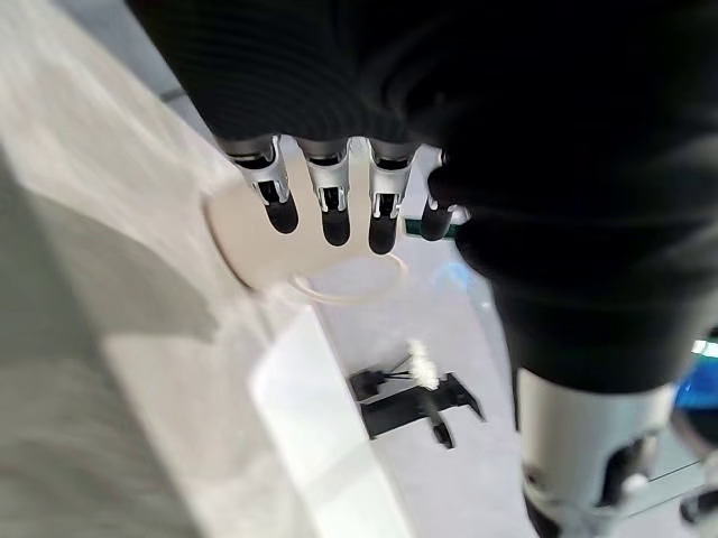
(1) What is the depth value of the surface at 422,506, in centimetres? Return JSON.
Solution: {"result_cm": 69}
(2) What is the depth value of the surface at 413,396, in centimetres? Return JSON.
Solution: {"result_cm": 62}
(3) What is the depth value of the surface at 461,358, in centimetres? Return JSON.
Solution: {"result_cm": 65}
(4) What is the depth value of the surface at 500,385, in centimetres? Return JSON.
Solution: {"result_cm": 67}
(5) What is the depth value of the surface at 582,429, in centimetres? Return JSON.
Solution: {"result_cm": 9}
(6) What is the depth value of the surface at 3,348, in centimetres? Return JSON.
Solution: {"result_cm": 14}
